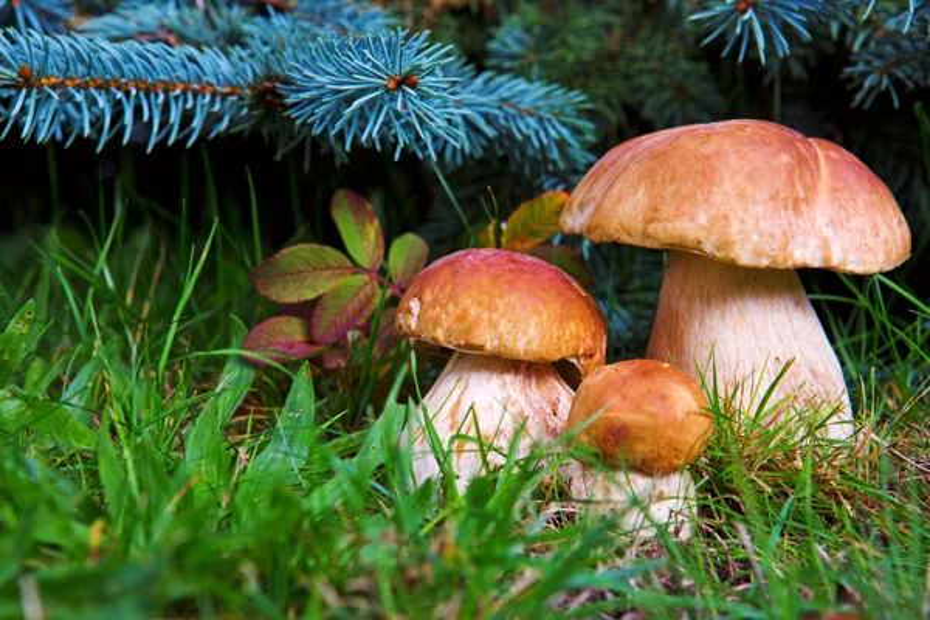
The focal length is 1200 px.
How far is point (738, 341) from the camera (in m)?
0.50
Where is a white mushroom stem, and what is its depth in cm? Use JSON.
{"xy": [749, 337], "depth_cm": 50.1}
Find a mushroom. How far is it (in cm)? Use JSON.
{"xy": [746, 251], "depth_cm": 44.5}
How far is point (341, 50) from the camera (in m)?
0.49
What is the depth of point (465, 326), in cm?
45.0
